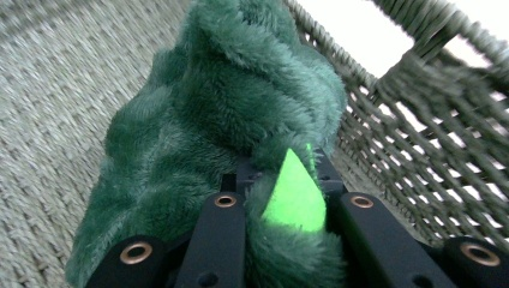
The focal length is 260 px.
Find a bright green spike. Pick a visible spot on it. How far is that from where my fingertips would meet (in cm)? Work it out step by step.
Where the fingertips would meet: pixel (276, 161), depth: about 11.4 cm
Bright green spike: pixel (294, 195), depth: about 7.5 cm
Ahead = object depth - fingertip depth = 7.5 - 11.4 = -3.9 cm
Right of the fingertips: about 0.2 cm
Down from the fingertips: about 0.7 cm
Straight-line distance = sqrt(ahead^2 + right^2 + down^2) = sqrt((-3.9)^2 + 0.2^2 + 0.7^2) = 4.0 cm
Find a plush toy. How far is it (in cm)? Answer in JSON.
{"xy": [234, 113], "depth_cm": 9.1}
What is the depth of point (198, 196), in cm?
9.1
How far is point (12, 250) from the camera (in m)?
0.152
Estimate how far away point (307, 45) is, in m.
0.146
